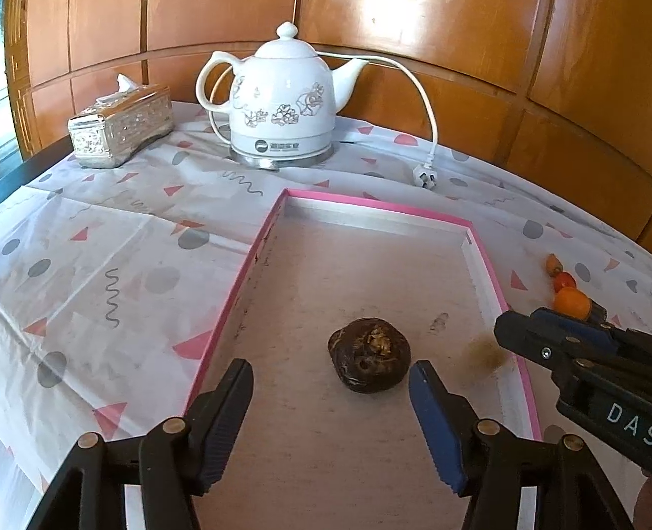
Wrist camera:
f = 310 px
Input: What's the depth to the blurred yellow-brown fruit at <484, 357>? Answer in a sentence.
Output: The distance between the lens and the blurred yellow-brown fruit at <484, 357> is 19.7 cm.
Input: the depth at the dark brown round fruit at <369, 354>? Answer in a sentence.
Output: The distance between the lens and the dark brown round fruit at <369, 354> is 16.5 cm.
Input: When you look at this picture and think about how far things are from the camera, which would you say is nearer, the surface at <524, 497> or the white floral kettle at <282, 97>? Answer in a sentence.
Output: The nearer to the camera, of the surface at <524, 497> and the white floral kettle at <282, 97>, is the surface at <524, 497>.
Input: what is distance of the pink-rimmed tray at <242, 284> to the camera
Answer in a sentence.
Output: In camera coordinates, the pink-rimmed tray at <242, 284> has a depth of 20.2 cm.
Input: Of the two, the surface at <326, 485> and the silver tissue box at <120, 127>, which is closest to the camera? Answer in a sentence.
Output: Between the surface at <326, 485> and the silver tissue box at <120, 127>, the one closer to the camera is the surface at <326, 485>.
Input: Could you tell me how far apart the pink-rimmed tray at <242, 284> and the surface at <524, 497> really are? Answer in a sentence.
Output: In the real scene, the pink-rimmed tray at <242, 284> and the surface at <524, 497> are separated by 23.2 cm, point to point.
Input: Say the depth of the surface at <575, 136>. Answer in a sentence.
Output: The z-distance from the camera to the surface at <575, 136> is 36.7 cm.
